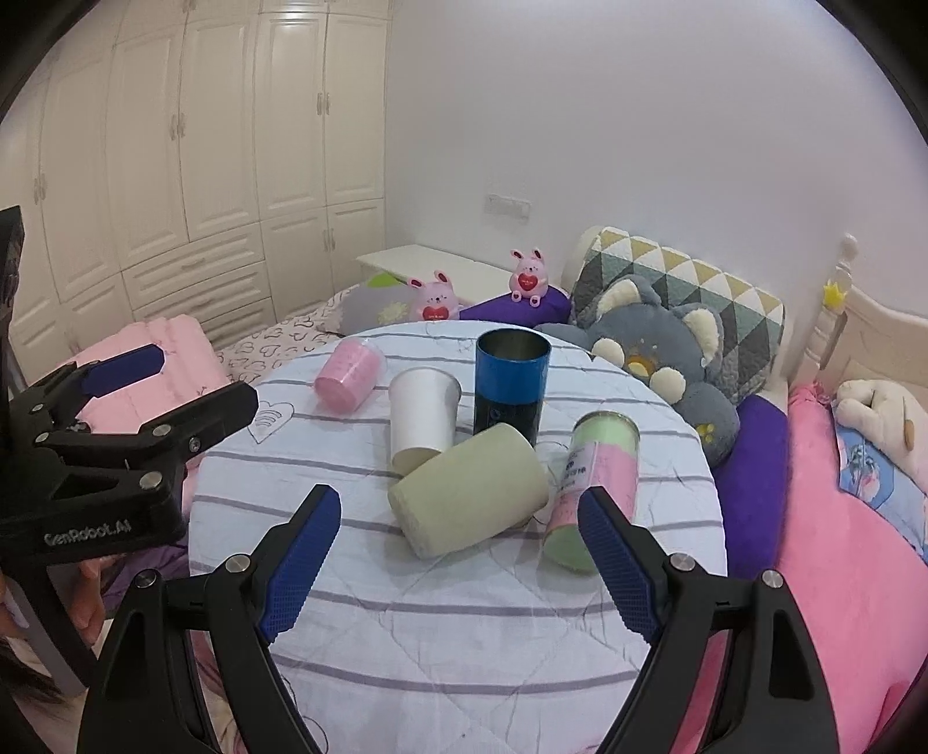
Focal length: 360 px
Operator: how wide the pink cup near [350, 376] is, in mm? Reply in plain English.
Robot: The pink cup near [350, 376] is approximately 59 mm in width.
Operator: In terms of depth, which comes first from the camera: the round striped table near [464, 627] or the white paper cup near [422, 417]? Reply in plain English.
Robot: Of the round striped table and the white paper cup near [422, 417], the camera is closer to the round striped table.
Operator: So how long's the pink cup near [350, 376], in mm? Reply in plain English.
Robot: A ruler laid along the pink cup near [350, 376] would read about 87 mm.
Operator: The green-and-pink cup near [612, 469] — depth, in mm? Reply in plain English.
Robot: The distance from the camera to the green-and-pink cup near [612, 469] is 247 mm.
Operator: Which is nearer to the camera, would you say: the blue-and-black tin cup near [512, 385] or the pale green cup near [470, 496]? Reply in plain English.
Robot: Between the blue-and-black tin cup near [512, 385] and the pale green cup near [470, 496], the lens is nearest to the pale green cup.
